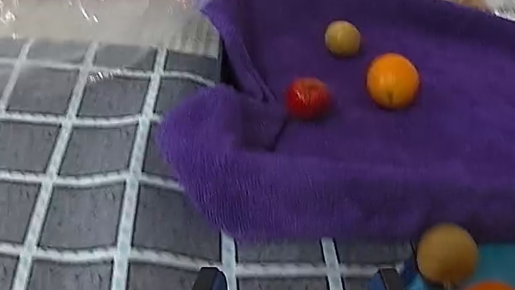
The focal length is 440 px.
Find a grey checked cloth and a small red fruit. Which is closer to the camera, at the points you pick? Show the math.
Grey checked cloth: at (15, 228), depth ≈ 15.7 cm
Small red fruit: at (306, 98), depth ≈ 22.6 cm
Compare the depths: 15.7 < 22.6
Closer to the camera: grey checked cloth
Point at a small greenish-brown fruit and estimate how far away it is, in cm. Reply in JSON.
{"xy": [447, 251], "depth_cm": 17.2}
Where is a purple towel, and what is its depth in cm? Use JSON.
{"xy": [486, 153], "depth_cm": 24.9}
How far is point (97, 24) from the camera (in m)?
0.245
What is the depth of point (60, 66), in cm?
22.3
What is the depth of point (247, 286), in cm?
16.6
